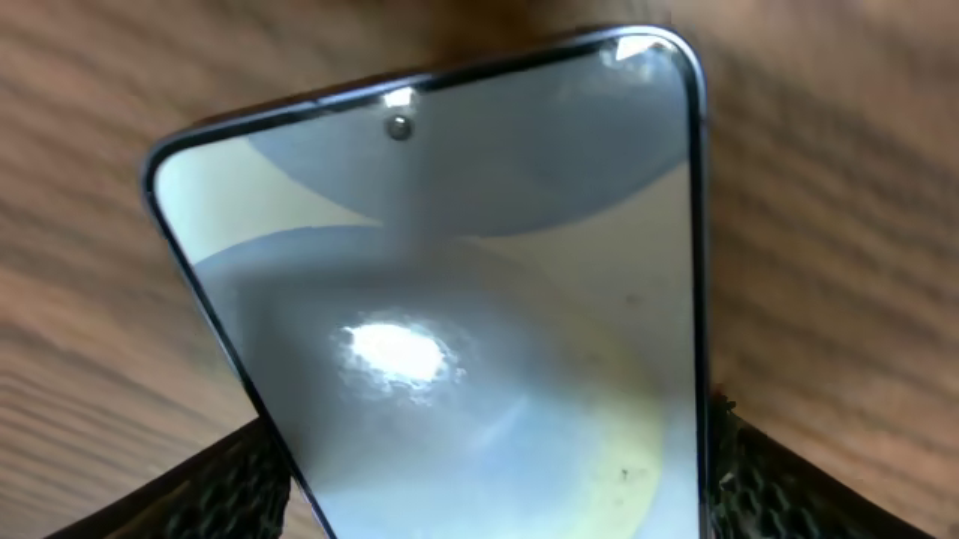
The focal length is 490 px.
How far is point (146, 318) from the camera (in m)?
0.08
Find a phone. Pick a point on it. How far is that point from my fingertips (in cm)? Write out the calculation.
Where the fingertips would meet: pixel (475, 442), depth ≈ 9.5 cm
Phone: pixel (448, 300), depth ≈ 7.4 cm
Forward = object depth - fingertip depth = 7.4 - 9.5 = -2.1 cm
Right of the fingertips ≈ -0.4 cm
Down from the fingertips ≈ -2.9 cm
Distance = √(forward² + right² + down²) = √((-2.1)² + (-0.4)² + (-2.9)²) = 3.6 cm
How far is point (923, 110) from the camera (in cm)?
6.9
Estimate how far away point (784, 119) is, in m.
0.07
